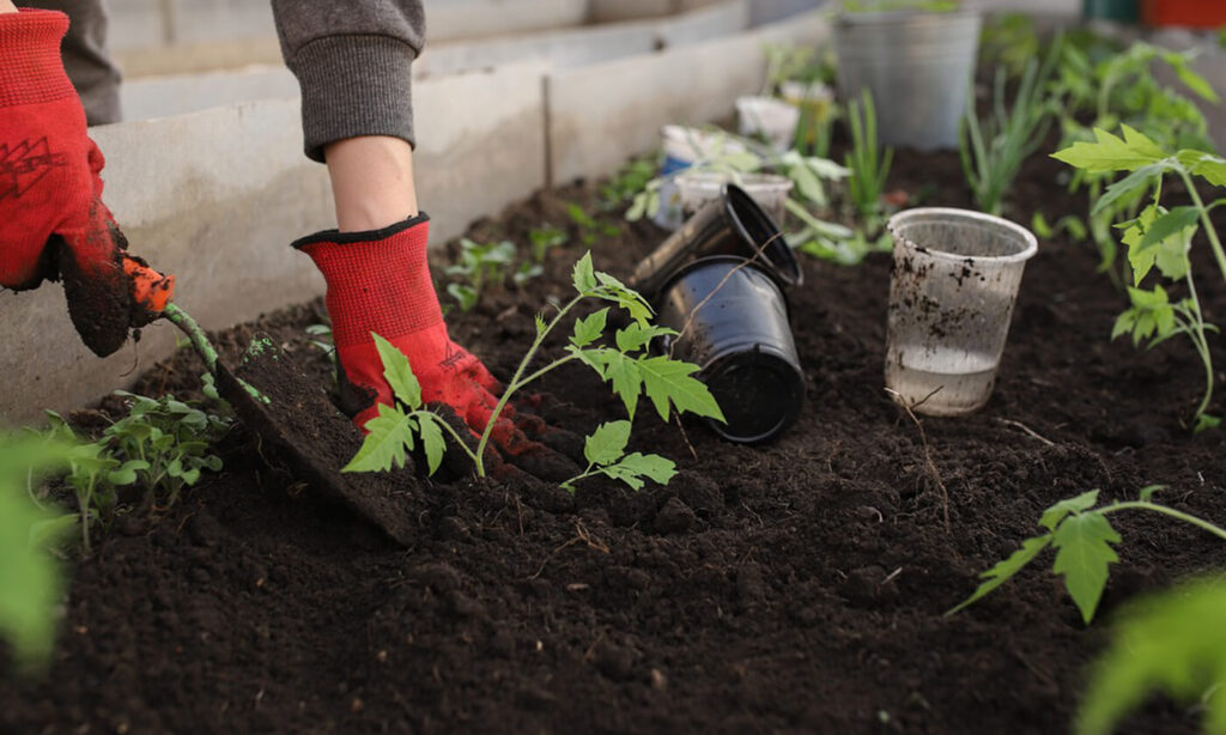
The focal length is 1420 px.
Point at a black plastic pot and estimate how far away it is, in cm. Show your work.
Location: (736, 345)
Edges: (700, 261), (776, 435)
Span in the image = √((776 - 700)² + (435 - 261)²) = 190 px
Physical span ≈ 11.7 cm
Depth = focal length · physical span / span in the image = 1420 · 11.7 / 190 = 87.4 cm
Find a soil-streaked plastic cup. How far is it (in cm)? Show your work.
Location: (952, 305)
Edges: (932, 413), (966, 210)
Span in the image = √((966 - 932)² + (413 - 210)²) = 206 px
Physical span ≈ 13.2 cm
Depth = focal length · physical span / span in the image = 1420 · 13.2 / 206 = 91.0 cm
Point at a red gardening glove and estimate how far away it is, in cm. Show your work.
Location: (408, 323)
Edges: (325, 232), (548, 478)
Span in the image = √((548 - 325)² + (478 - 232)²) = 332 px
Physical span ≈ 19.6 cm
Depth = focal length · physical span / span in the image = 1420 · 19.6 / 332 = 83.8 cm
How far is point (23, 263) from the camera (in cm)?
73.3
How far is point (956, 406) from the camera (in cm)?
91.6
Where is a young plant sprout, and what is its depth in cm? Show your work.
Location: (581, 350)
Edges: (368, 430), (696, 368)
Span in the image = √((696 - 368)² + (430 - 368)²) = 334 px
Physical span ≈ 17.2 cm
Depth = focal length · physical span / span in the image = 1420 · 17.2 / 334 = 73.1 cm
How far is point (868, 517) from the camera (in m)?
0.771
